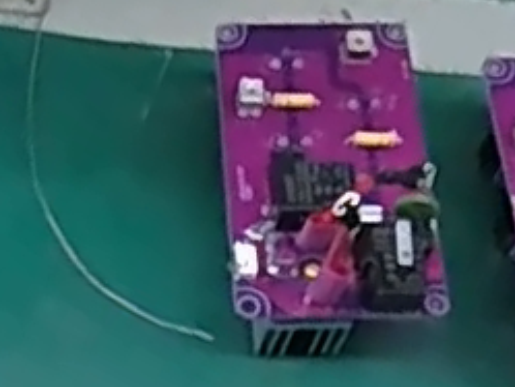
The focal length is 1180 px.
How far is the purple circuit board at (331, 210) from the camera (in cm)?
50.5
